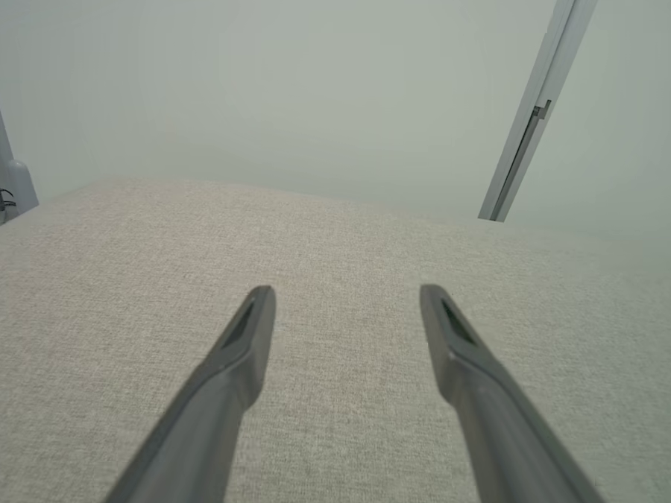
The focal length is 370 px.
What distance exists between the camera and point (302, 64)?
1.826ft

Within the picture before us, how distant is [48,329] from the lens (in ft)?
0.71

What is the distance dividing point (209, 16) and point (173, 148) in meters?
0.22

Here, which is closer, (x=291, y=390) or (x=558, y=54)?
(x=291, y=390)

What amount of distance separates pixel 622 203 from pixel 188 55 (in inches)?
31.35

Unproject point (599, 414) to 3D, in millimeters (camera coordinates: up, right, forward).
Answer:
(-96, 154, 204)

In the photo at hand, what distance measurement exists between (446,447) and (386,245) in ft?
0.59

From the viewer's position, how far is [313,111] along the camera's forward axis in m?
0.59

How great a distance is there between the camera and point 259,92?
0.58 metres

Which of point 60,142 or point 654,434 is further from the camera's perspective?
point 60,142

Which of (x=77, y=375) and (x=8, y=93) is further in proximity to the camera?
(x=8, y=93)

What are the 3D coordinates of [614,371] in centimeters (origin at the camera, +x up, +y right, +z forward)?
(-8.1, 18.6, 23.2)

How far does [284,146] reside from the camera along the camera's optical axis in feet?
2.06

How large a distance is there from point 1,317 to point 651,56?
2.700ft

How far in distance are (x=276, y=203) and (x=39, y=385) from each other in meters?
0.25

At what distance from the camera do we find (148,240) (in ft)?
0.99

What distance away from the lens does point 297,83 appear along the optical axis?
0.57m

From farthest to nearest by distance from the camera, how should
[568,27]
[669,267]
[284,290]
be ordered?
[568,27], [669,267], [284,290]

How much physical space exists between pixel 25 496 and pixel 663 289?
48.0cm

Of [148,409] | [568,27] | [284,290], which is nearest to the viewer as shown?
[148,409]

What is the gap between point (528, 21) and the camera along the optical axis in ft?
1.65

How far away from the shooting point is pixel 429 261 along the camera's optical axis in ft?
1.03

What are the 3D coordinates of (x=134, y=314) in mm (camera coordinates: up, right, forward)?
(-39, -125, 233)
